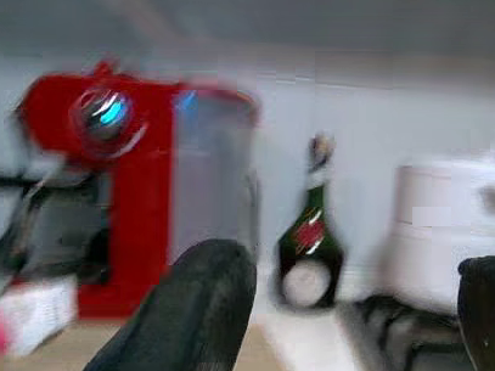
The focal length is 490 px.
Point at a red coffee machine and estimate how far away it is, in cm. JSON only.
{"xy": [164, 147], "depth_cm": 53.2}
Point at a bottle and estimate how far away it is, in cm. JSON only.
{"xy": [310, 256], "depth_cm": 66.2}
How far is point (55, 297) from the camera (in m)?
0.521
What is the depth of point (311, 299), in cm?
66.4
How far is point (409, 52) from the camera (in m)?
0.803
